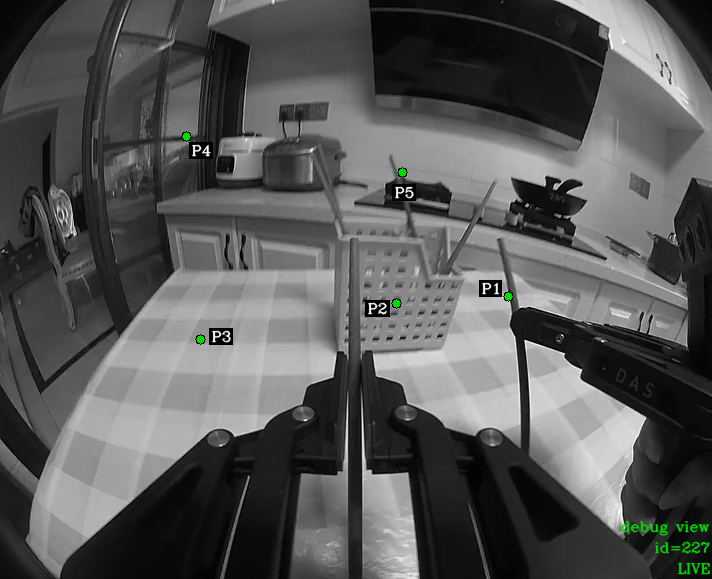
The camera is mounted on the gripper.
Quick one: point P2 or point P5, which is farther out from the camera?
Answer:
Point P5.
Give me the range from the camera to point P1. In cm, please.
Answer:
50.6 cm.
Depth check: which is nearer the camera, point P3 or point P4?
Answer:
Point P3.
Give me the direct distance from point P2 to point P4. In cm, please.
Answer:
137.5 cm.
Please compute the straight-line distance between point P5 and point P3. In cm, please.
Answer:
107.7 cm.
